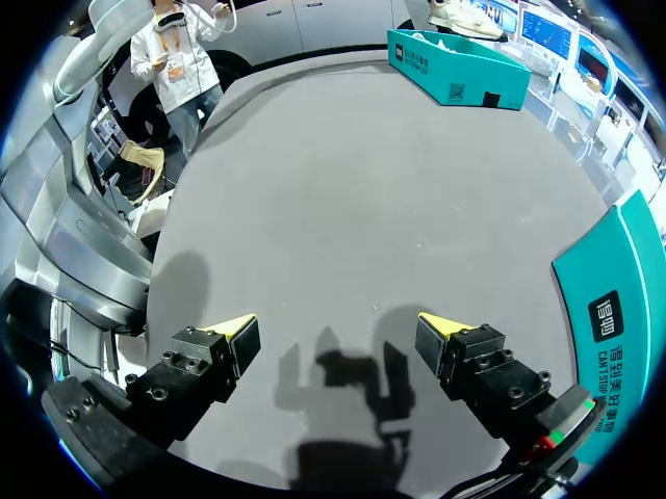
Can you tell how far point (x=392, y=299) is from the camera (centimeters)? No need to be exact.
22 cm
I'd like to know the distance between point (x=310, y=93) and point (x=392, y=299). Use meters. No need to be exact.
0.54 m
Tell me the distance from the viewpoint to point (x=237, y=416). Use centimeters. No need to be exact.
17 cm
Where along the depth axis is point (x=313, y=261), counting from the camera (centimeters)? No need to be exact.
25 cm
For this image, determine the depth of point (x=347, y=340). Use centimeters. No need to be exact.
21 cm
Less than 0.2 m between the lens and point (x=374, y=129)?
nope
